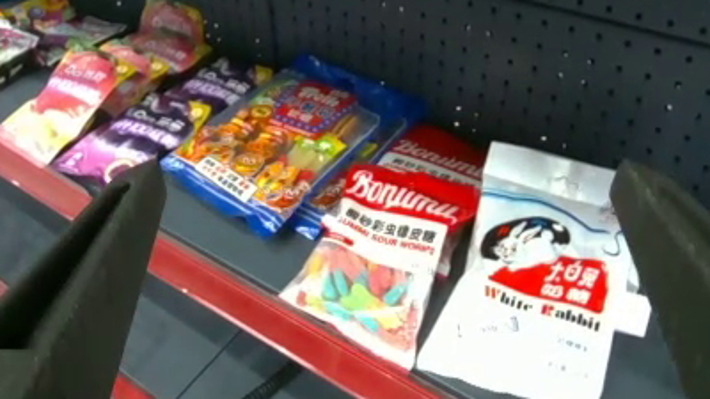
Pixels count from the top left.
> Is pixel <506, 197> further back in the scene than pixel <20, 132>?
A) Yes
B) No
B
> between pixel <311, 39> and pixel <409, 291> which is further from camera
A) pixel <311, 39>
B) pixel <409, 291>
A
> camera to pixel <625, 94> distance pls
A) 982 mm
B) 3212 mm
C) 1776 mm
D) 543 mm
D
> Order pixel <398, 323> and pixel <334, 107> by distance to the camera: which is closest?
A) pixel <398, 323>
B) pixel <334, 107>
A
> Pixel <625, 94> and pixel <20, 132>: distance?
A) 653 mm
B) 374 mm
A
